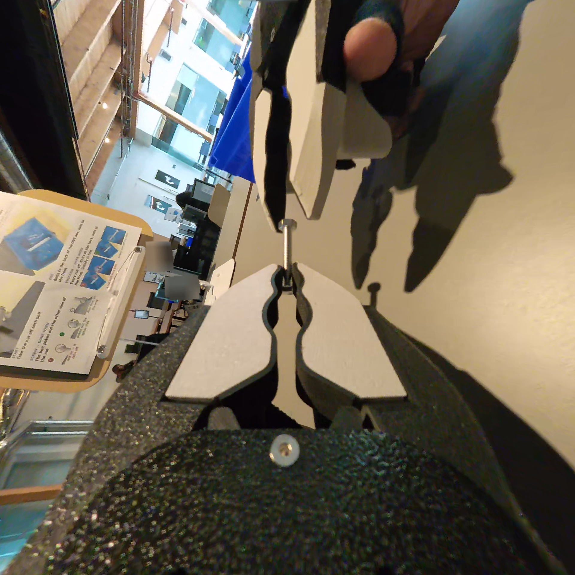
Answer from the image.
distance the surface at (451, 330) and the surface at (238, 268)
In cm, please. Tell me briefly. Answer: ~37cm
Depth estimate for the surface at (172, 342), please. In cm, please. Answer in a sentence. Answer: It's roughly 8cm from the lens.
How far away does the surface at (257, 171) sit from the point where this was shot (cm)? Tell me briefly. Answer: 16cm.
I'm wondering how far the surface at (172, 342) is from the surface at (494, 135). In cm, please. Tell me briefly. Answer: approx 20cm
